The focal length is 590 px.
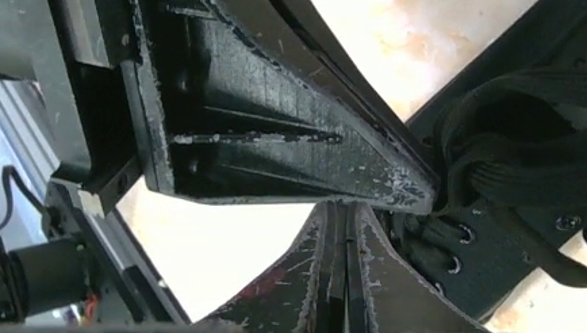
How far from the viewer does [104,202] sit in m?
0.171

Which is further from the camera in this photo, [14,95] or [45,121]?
[14,95]

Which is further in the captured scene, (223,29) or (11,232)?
(11,232)

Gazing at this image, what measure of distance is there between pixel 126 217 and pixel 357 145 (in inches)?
15.90

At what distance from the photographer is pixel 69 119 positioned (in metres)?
0.161

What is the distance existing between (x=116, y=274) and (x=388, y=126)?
0.437 m

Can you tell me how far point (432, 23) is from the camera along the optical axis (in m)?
0.264

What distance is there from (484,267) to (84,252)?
0.447 meters

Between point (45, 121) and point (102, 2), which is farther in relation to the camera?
point (45, 121)

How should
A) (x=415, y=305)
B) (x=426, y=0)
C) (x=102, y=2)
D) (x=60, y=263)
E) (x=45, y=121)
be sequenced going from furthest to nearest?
1. (x=45, y=121)
2. (x=60, y=263)
3. (x=426, y=0)
4. (x=102, y=2)
5. (x=415, y=305)

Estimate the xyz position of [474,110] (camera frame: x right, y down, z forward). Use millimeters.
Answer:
(54, -17, 168)

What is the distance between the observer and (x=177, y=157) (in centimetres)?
17.7

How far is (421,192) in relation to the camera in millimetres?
173

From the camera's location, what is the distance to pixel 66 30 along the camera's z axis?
146 millimetres

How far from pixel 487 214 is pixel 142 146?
0.117 meters

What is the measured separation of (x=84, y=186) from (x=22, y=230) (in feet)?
2.105

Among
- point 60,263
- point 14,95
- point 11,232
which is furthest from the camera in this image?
point 11,232

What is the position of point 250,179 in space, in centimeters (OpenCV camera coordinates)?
(-1.3, 0.4, 18.6)

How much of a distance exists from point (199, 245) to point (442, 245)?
0.261m

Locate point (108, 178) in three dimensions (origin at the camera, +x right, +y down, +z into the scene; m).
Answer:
(-0.051, 0.003, 0.171)

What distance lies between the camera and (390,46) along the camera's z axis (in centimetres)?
28.4

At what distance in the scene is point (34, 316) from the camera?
554mm

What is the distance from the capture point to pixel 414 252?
0.231 meters
